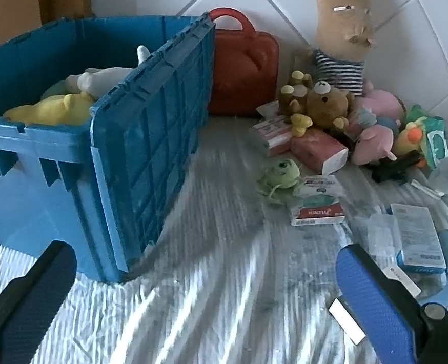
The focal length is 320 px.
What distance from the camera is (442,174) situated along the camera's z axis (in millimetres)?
636

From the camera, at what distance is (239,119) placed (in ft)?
2.916

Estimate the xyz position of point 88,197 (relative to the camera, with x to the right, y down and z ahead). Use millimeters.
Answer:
(-141, 19, 309)

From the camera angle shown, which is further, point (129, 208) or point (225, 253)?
point (225, 253)

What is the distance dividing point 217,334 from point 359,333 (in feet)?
0.666

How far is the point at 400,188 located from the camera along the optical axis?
2.199 feet

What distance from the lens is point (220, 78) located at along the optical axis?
794mm

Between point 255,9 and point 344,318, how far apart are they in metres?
0.815

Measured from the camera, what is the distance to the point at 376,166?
70.1 cm

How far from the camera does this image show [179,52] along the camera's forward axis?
450 millimetres

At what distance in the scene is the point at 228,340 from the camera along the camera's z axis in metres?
0.407

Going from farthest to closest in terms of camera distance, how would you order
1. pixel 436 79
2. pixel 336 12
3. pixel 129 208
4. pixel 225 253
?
pixel 436 79 > pixel 336 12 > pixel 225 253 > pixel 129 208

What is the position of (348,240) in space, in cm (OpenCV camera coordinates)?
(23.1, 11.2, 55.0)

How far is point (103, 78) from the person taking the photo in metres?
0.521

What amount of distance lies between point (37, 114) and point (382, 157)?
2.388ft

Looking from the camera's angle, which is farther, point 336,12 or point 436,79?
point 436,79

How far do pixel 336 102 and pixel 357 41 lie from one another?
0.179m

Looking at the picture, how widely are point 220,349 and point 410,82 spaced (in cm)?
102.8

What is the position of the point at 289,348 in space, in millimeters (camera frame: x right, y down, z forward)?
(95, 237, 398)

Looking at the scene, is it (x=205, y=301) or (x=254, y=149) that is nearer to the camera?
(x=205, y=301)

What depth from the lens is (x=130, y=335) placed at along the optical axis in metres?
0.400

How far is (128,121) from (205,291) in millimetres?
298

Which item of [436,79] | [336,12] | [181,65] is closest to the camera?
[181,65]
